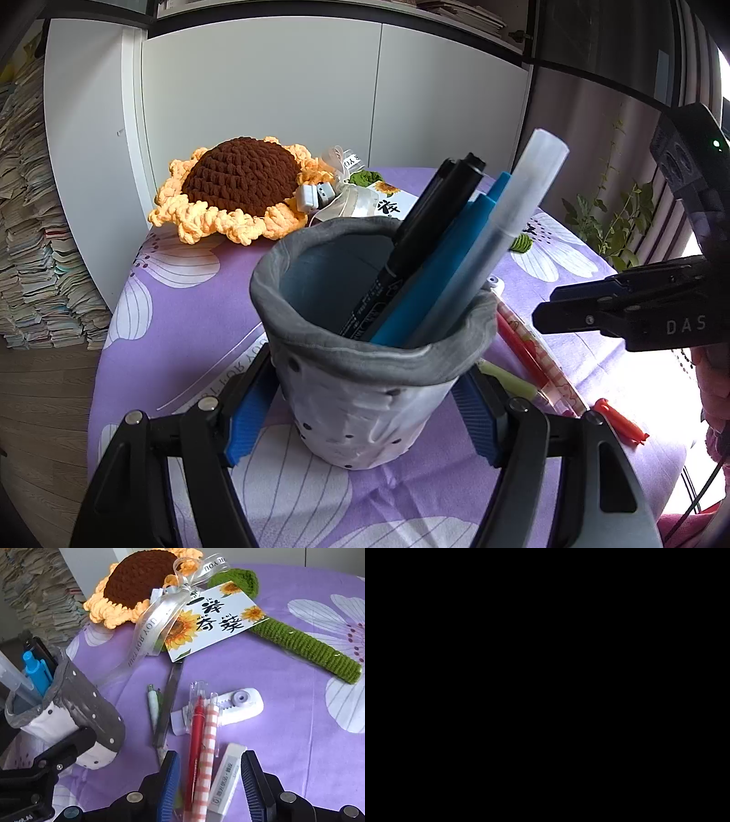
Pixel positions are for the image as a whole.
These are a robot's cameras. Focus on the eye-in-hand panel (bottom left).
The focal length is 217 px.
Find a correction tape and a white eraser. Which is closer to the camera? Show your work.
Correction tape: at (232, 706), depth ≈ 18.0 cm
White eraser: at (226, 785), depth ≈ 14.9 cm
Comparison: 14.9 < 18.0
Answer: white eraser
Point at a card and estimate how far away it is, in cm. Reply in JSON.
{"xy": [214, 620], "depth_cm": 22.3}
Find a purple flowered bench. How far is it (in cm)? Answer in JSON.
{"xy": [334, 748], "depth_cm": 15.5}
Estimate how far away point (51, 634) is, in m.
1.085
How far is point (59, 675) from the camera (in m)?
0.118
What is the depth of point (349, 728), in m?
0.161
